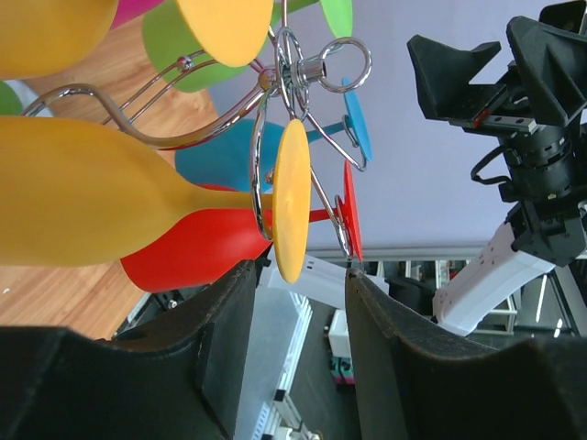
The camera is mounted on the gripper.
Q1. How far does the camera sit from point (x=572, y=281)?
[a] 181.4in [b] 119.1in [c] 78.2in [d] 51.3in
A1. b

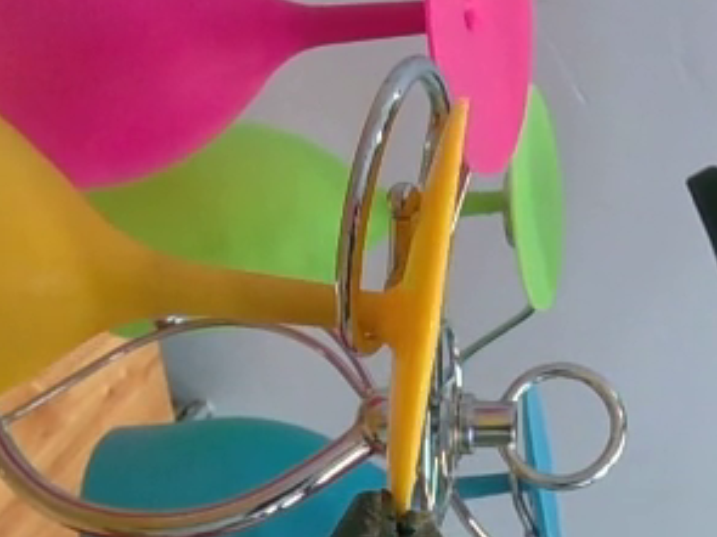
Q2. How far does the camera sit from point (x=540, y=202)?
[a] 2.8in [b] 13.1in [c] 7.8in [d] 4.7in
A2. b

